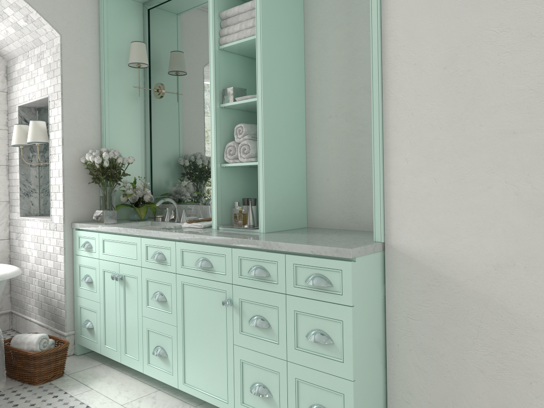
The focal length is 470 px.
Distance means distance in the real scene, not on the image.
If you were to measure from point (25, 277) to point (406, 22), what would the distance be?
414cm

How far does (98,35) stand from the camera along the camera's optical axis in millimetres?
4267

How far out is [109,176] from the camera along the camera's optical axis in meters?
4.09

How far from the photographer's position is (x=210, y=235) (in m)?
2.90

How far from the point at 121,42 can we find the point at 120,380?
293 centimetres

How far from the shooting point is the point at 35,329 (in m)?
4.43

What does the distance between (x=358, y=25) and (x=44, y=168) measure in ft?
11.1

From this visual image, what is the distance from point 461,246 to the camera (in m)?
2.17

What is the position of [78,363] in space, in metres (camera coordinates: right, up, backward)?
(-1.59, -1.47, -3.86)

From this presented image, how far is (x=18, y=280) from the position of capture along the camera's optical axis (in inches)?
184

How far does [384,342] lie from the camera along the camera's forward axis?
2.43 meters

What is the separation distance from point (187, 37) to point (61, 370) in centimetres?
289

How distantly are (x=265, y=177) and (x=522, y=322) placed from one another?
1.59m

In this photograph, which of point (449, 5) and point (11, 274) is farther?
point (11, 274)

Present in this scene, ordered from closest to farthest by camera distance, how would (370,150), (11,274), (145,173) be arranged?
(370,150), (11,274), (145,173)

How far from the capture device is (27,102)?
4458 mm

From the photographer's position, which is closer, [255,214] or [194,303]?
[194,303]

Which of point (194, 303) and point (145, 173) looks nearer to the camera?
point (194, 303)

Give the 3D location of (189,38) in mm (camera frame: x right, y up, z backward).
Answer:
(-716, 1270, -4104)

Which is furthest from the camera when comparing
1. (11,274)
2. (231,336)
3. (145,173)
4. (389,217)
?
(145,173)

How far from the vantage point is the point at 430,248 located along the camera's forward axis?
89.1 inches

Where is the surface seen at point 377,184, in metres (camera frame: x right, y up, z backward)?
(0.55, 0.00, -2.42)

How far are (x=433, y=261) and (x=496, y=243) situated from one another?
0.99 feet
